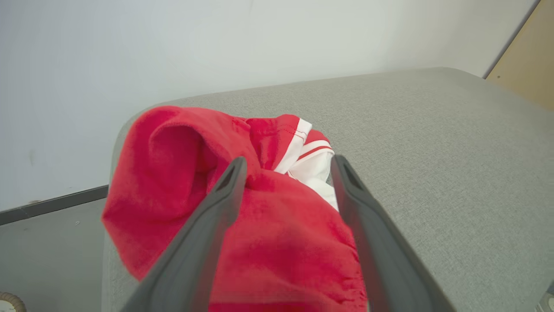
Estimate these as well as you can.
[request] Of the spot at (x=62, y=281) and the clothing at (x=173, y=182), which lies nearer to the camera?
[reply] the clothing at (x=173, y=182)
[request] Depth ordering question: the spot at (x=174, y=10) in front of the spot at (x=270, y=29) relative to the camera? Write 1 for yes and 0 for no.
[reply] 1
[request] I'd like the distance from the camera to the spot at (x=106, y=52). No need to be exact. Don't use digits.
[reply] three hundred seventy-nine millimetres
